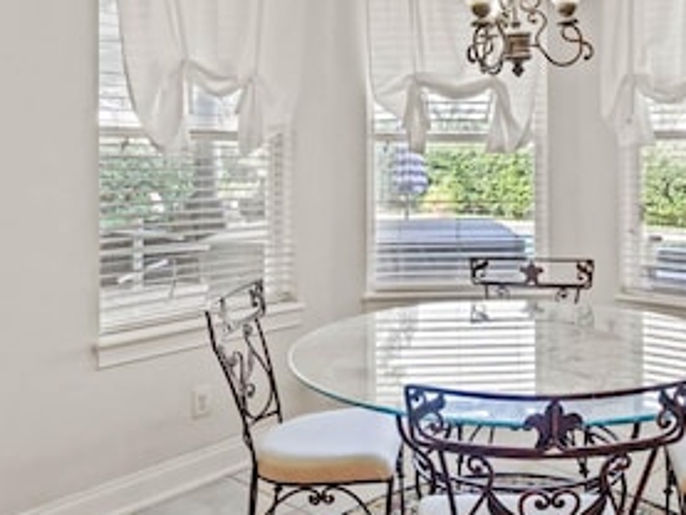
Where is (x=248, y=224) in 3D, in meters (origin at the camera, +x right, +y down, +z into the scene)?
(-0.40, -0.16, 3.49)

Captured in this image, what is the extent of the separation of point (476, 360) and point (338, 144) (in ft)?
5.64

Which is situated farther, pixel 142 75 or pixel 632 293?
pixel 632 293

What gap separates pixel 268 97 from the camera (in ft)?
11.0

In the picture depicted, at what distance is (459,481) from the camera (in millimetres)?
1694

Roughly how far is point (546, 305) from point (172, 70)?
1687 mm

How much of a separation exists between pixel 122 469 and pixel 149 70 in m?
1.50

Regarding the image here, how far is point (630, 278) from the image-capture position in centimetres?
352

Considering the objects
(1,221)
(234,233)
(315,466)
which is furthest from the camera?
(234,233)

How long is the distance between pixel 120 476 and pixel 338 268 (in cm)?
125

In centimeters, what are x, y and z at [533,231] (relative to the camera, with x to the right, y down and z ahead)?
(95, -13, 370)

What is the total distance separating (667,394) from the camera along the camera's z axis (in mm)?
1557

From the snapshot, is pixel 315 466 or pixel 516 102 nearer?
pixel 315 466

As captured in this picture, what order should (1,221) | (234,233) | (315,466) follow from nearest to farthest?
1. (315,466)
2. (1,221)
3. (234,233)

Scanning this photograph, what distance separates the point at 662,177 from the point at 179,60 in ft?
7.15

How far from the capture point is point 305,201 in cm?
361

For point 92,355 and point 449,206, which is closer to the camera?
point 92,355

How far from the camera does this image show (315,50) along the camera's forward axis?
140 inches

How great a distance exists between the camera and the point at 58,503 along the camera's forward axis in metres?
2.97

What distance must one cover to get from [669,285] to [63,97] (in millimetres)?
2644

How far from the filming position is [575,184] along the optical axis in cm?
361

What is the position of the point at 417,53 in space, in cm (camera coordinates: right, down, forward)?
(35, -96, 350)

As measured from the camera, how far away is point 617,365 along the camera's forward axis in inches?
83.7
